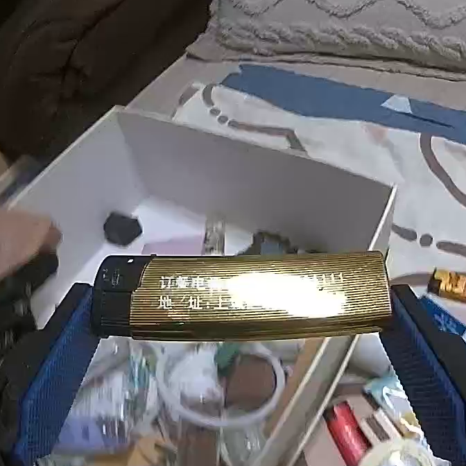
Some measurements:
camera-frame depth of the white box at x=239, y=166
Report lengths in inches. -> 13.3 inches.
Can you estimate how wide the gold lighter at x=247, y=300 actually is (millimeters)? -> 22 millimeters.
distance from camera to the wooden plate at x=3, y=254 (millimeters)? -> 231 millimeters.
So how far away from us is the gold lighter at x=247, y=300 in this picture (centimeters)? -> 10.4 centimeters.
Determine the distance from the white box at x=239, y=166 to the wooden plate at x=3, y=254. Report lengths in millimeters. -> 189 millimeters.
